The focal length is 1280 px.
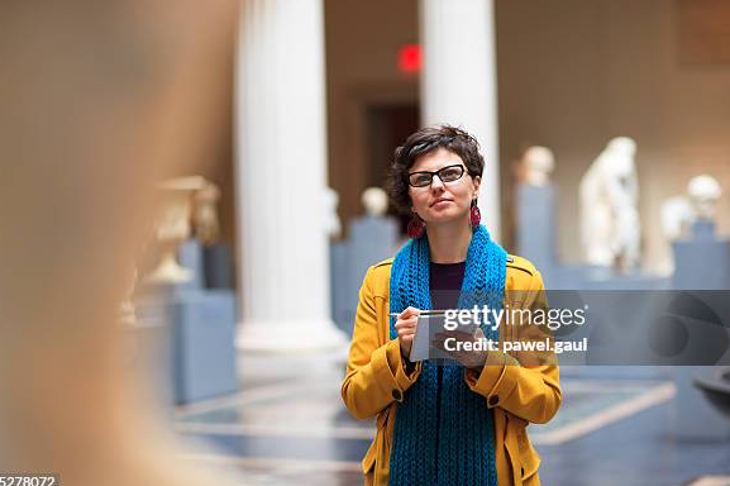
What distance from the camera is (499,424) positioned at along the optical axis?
8.54ft

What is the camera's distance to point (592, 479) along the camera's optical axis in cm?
720

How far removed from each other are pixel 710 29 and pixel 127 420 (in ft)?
75.6

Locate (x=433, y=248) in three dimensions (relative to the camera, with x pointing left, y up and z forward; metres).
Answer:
(-0.14, -0.01, 2.65)

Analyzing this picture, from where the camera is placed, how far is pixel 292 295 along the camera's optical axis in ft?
48.7

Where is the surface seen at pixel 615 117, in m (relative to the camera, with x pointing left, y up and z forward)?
(-4.70, 2.36, 24.05)

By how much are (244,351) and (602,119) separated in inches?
453

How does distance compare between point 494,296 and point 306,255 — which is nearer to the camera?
point 494,296

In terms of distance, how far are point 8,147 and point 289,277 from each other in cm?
1357

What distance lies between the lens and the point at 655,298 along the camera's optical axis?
302 centimetres

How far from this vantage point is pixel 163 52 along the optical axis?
1.23 meters

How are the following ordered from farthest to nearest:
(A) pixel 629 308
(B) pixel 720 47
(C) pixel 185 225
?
(B) pixel 720 47, (C) pixel 185 225, (A) pixel 629 308

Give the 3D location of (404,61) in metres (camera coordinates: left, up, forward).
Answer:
(-0.78, 3.61, 25.47)

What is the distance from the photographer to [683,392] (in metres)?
8.61

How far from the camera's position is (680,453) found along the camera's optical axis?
805 cm

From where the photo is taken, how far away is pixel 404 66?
25.5 m

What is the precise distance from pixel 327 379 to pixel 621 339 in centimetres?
1014

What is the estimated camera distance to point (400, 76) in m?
25.7

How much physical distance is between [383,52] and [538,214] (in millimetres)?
11434

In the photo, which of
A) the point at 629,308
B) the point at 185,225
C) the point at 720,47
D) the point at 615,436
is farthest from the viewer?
the point at 720,47

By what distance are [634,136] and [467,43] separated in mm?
9002

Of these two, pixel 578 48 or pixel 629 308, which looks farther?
pixel 578 48

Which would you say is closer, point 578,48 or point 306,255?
point 306,255
